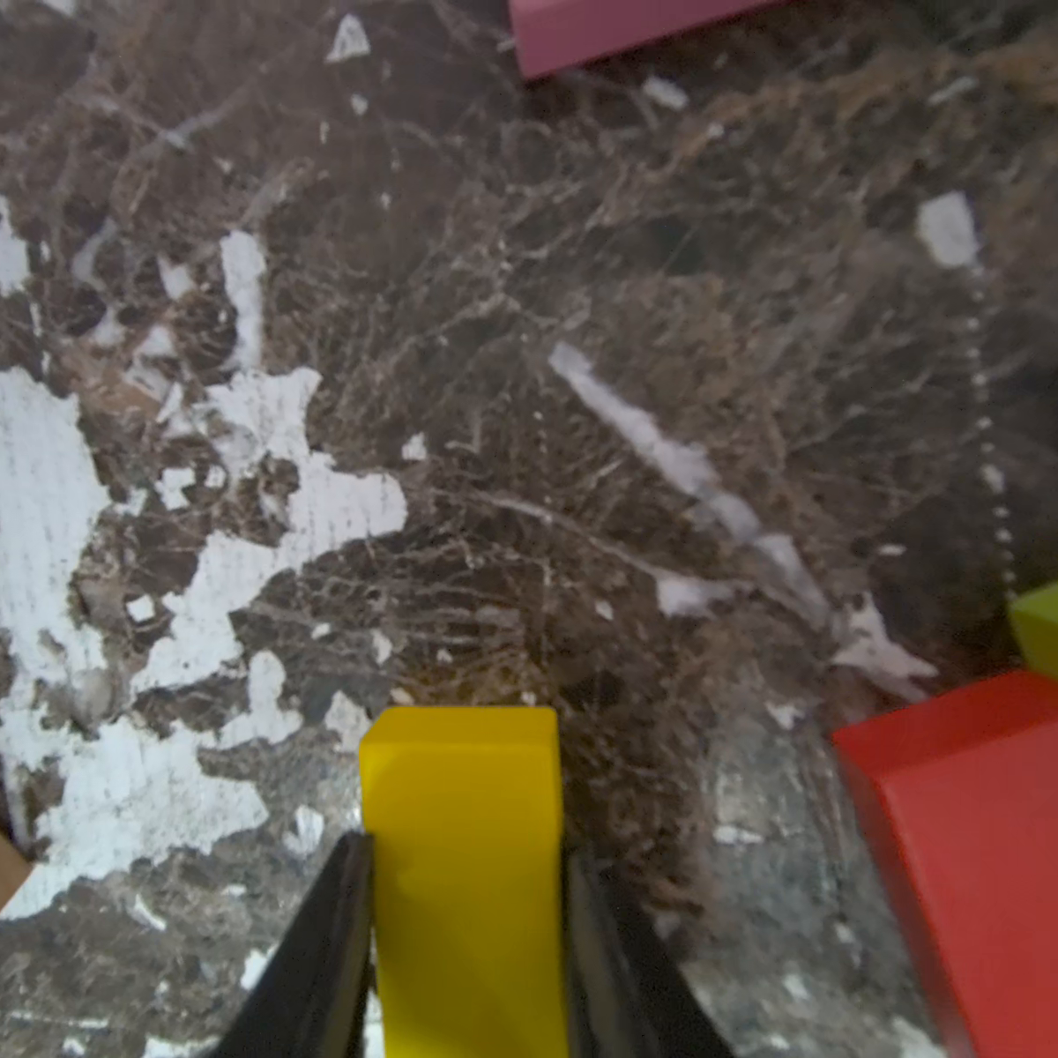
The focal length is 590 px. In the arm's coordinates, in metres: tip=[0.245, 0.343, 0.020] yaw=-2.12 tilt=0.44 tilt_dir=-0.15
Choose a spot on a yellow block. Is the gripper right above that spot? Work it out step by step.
Yellow block: pixel (464, 778)
Going straight down, the gripper lands at: (469, 869)
Offset right in the picture: about 0.001 m
Offset up in the picture: about 0.019 m
Picture right, in the arm's axes = (cos(yaw), sin(yaw)) = (cos(-2.12), sin(-2.12)) = (-0.522, -0.853)
Picture up, in the arm's axes = (-sin(yaw), cos(yaw)) = (0.853, -0.522)
Move = offset right * picture right + offset up * picture up = 0.001 * (-0.522, -0.853) + 0.019 * (0.853, -0.522) = (0.016, -0.011) m
Target = tip + move = (0.245, 0.343) + (0.016, -0.011) = (0.261, 0.332) m
Length of the move = sqrt(0.016^2 + (-0.011)^2) = 0.019 m
Lined up (within 0.02 m)? 0.019 < 0.02, so yes
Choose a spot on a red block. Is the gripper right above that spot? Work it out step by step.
Red block: pixel (999, 871)
Going straight down, the gripper lands at: (469, 869)
Offset right in the picture: about 0.072 m
Offset up in the picture: about 0.010 m
Picture right, in the arm's axes = (cos(yaw), sin(yaw)) = (cos(-2.12), sin(-2.12)) = (-0.522, -0.853)
Picture up, in the arm's axes = (-sin(yaw), cos(yaw)) = (0.853, -0.522)
Move = offset right * picture right + offset up * picture up = 0.072 * (-0.522, -0.853) + 0.010 * (0.853, -0.522) = (-0.029, -0.067) m
Target = tip + move = (0.245, 0.343) + (-0.029, -0.067) = (0.216, 0.276) m
Length of the move = sqrt((-0.029)^2 + (-0.067)^2) = 0.073 m
Lined up (within 0.02 m)? 0.073 >= 0.02, so no
